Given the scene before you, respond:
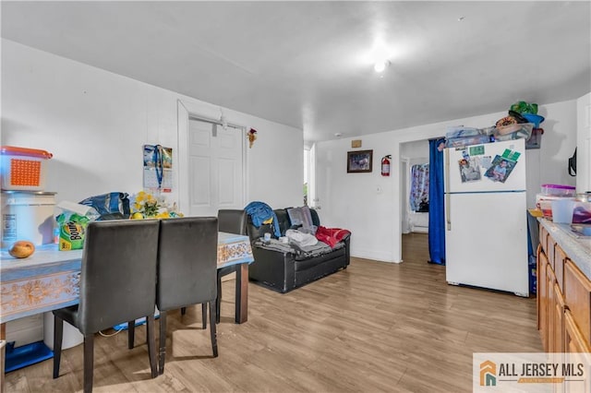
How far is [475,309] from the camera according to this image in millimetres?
2725

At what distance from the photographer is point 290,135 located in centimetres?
468

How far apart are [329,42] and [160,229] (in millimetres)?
1752

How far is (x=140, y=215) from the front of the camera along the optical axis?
6.47ft

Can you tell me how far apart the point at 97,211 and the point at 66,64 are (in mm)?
1321

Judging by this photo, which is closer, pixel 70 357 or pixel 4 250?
pixel 4 250

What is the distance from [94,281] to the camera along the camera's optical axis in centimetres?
145

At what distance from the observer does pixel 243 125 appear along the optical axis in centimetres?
390

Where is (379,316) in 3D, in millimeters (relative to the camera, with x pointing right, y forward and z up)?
(777, 2549, -1109)

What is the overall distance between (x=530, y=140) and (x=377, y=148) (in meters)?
2.13

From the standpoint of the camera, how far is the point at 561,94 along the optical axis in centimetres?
309

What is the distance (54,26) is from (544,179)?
200 inches

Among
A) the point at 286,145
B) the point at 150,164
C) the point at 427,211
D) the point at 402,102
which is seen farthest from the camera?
the point at 427,211

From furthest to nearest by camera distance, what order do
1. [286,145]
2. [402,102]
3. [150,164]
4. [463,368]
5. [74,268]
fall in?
[286,145]
[402,102]
[150,164]
[463,368]
[74,268]

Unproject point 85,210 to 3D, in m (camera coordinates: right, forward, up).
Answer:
(-1.36, 1.80, -0.09)

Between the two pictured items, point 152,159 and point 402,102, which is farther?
point 402,102

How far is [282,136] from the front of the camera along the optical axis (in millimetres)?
4520

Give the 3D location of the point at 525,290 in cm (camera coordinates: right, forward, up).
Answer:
(250, 300, -102)

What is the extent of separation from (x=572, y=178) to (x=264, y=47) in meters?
3.79

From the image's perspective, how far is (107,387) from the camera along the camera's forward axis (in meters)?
1.63

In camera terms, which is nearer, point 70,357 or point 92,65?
point 70,357

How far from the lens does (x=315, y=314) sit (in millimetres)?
2625

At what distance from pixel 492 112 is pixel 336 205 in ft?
9.45
